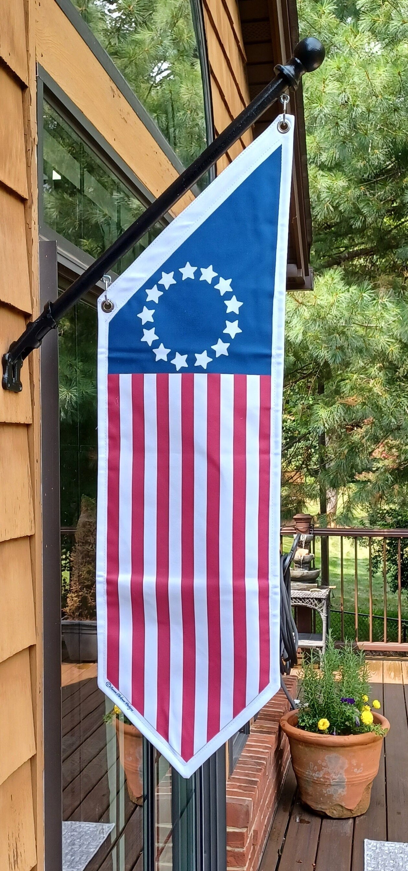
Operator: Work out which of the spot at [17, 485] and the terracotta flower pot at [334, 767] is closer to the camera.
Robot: spot at [17, 485]
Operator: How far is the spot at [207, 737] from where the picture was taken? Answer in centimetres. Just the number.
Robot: 191.3
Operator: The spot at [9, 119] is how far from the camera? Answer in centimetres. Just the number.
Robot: 183.3
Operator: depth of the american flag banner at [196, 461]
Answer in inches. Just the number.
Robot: 75.6
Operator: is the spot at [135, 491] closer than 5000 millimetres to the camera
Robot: Yes
